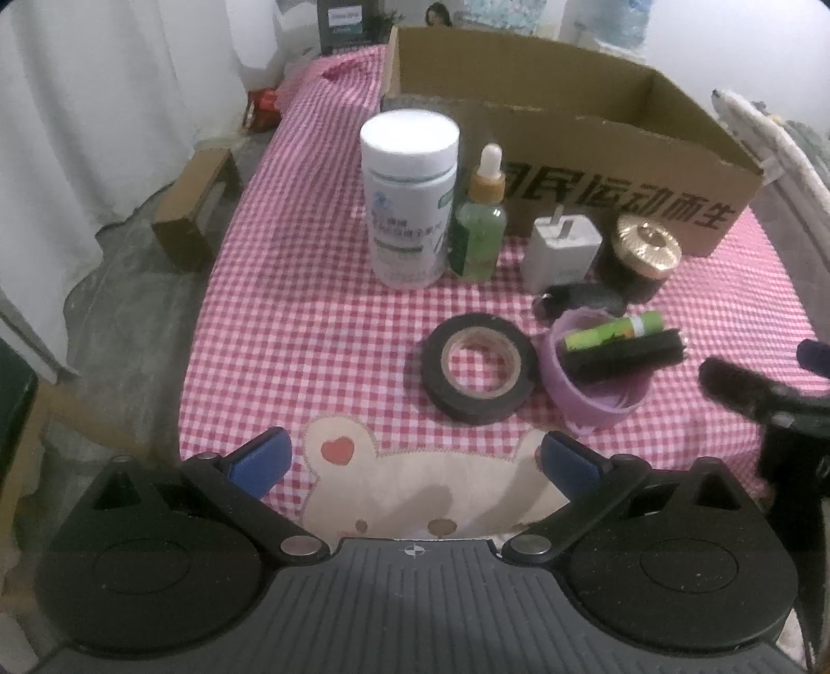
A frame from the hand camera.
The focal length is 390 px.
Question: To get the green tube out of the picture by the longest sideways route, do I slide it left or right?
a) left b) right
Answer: a

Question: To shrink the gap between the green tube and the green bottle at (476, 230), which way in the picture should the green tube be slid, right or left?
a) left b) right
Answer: a

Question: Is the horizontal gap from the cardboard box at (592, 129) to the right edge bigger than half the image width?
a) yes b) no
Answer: b

